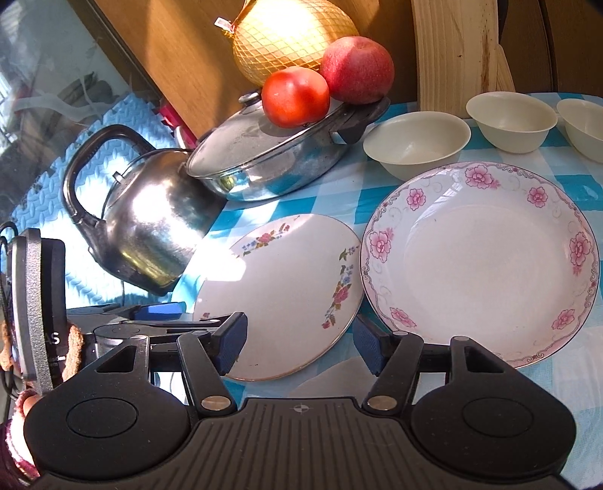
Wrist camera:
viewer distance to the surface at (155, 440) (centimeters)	4.0
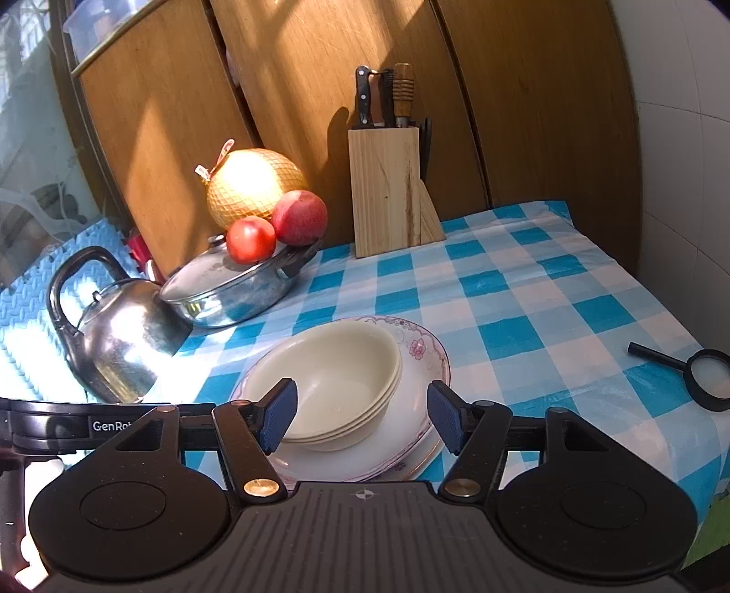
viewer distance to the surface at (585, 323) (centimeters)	29.2
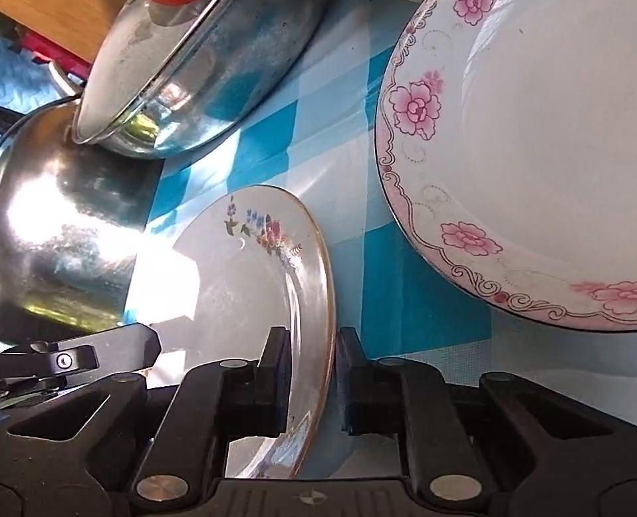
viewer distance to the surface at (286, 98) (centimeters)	31.0
